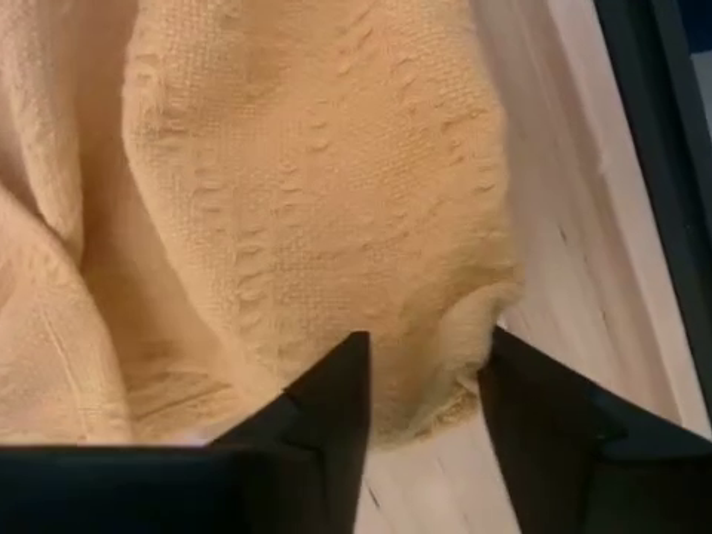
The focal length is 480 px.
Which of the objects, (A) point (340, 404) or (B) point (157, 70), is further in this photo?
(B) point (157, 70)

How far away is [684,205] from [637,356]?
5.3cm

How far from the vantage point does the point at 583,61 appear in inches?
5.44

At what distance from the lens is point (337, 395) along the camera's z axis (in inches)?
2.91

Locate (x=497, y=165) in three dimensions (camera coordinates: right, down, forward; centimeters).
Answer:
(3.7, -2.6, 12.4)

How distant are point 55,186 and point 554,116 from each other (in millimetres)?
156

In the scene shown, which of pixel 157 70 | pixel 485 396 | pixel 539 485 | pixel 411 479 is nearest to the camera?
pixel 539 485

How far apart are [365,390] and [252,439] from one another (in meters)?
0.04

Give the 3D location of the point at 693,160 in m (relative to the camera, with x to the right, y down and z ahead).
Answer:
(0.103, -0.032, 0.140)

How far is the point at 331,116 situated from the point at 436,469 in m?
0.14

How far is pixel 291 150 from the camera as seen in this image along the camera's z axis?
14.3 cm

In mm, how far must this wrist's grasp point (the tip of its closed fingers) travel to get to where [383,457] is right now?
100

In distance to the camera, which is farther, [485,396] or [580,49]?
[580,49]

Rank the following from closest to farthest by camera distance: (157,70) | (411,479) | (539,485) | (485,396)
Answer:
(539,485) → (485,396) → (157,70) → (411,479)

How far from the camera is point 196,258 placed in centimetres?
13.8

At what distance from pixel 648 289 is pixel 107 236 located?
18.4 centimetres

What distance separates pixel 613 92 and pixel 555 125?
0.02 m

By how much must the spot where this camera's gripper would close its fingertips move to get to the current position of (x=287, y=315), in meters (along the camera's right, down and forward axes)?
(-0.035, -0.006, 0.031)

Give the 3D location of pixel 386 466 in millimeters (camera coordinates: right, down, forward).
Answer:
(12, 81, 192)

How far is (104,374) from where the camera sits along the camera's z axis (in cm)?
15.9

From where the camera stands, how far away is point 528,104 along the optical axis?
14.4 centimetres

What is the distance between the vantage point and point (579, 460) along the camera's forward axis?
6.0 centimetres

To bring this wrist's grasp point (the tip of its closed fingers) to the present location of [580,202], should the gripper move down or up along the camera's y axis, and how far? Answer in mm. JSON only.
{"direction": "up", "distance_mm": 41}

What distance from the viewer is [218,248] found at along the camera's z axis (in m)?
0.14

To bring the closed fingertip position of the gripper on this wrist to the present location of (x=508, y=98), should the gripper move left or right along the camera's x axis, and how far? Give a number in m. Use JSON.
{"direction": "right", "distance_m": 0.032}

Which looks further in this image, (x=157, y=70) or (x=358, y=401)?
(x=157, y=70)

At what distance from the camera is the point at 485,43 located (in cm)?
14.2
